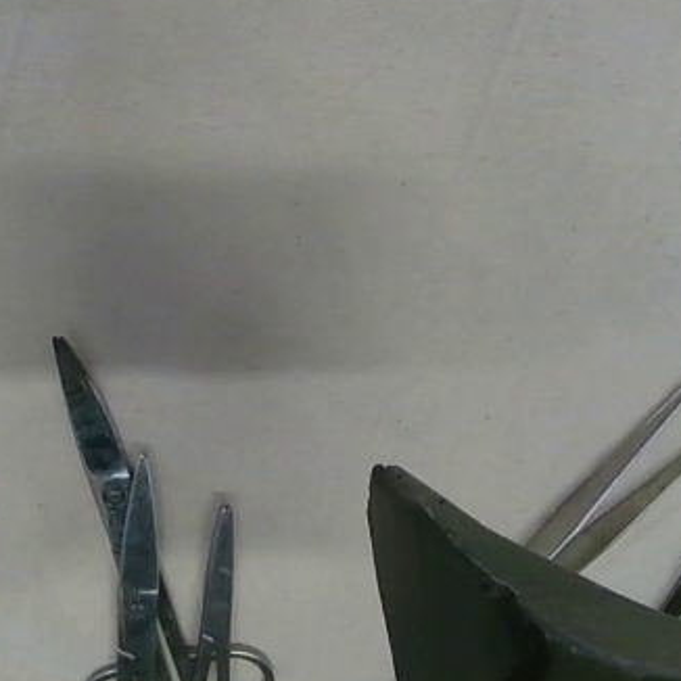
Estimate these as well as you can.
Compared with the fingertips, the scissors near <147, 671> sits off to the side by 0.014 m to the left.
